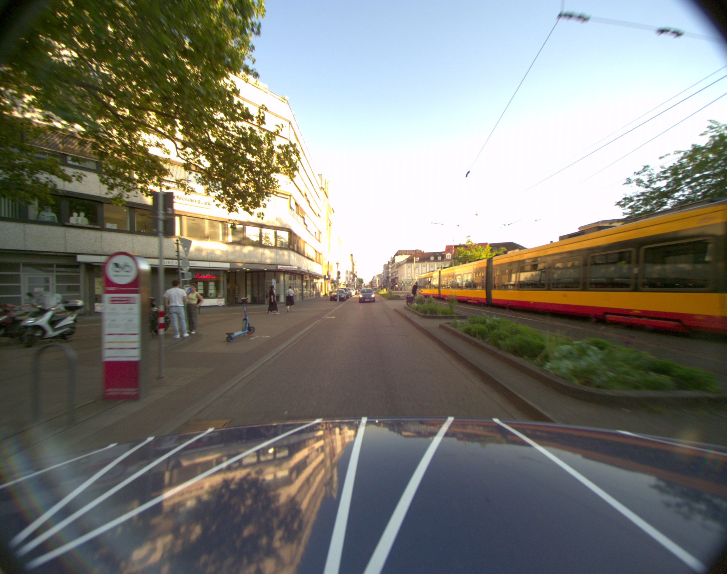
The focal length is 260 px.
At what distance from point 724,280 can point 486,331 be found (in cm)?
577

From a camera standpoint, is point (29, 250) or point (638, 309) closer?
point (638, 309)

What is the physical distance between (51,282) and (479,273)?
83.6ft

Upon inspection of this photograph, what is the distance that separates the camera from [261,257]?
21.3 metres

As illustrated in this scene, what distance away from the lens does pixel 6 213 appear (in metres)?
15.6

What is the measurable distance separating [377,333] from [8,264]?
62.8 feet

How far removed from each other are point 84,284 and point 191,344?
1333cm

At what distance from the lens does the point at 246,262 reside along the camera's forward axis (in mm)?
20464

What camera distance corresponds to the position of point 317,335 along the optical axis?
29.6 feet

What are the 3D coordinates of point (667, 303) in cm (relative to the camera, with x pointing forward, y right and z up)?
(668, 792, -35)

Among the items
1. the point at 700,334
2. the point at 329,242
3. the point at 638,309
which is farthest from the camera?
the point at 329,242

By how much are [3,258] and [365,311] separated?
62.4 ft

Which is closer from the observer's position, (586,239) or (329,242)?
(586,239)

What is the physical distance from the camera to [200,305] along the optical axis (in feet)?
28.6

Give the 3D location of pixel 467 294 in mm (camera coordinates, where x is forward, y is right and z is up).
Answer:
(20031, 8037, -347)

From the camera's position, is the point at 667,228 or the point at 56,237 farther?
the point at 56,237

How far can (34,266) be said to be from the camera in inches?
535

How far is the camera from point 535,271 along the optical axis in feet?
50.6

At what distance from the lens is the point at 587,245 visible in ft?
30.1

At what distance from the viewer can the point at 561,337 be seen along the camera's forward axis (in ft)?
24.9

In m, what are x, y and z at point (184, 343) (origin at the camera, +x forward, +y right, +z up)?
(7.76, -5.47, -1.63)

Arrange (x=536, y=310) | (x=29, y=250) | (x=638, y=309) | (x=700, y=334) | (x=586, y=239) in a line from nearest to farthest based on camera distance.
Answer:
(x=700, y=334) → (x=638, y=309) → (x=586, y=239) → (x=536, y=310) → (x=29, y=250)

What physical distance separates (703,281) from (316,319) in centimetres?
1351
